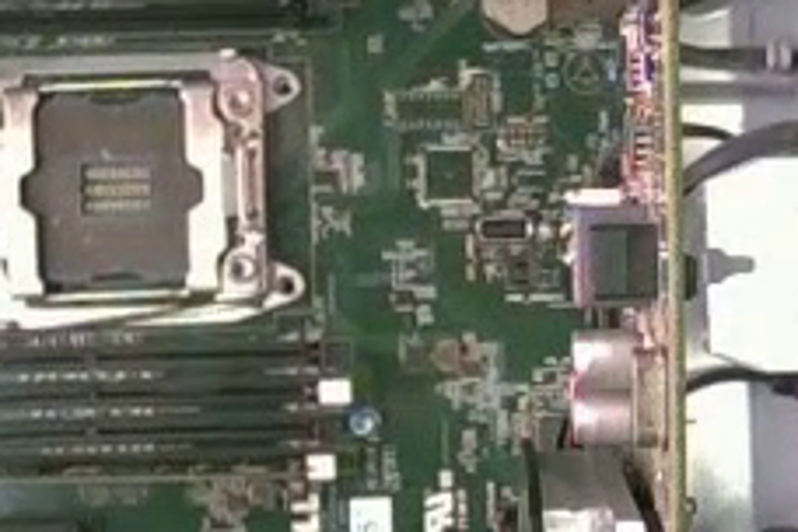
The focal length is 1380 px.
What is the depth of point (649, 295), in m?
0.148
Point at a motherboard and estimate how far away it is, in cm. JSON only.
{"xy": [78, 327], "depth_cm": 38.2}
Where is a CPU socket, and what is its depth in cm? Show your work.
Pixel: (117, 169)
Endpoints: (116, 58), (125, 323)
Size in the image = √((125 − 116)² + (323 − 58)²) = 265 px
Actual size ≈ 7.4 cm
Depth = focal length × actual size ÷ size in the image = 1380 × 7.4 ÷ 265 = 38.5 cm
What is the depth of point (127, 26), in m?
0.386
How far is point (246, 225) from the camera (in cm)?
38.3
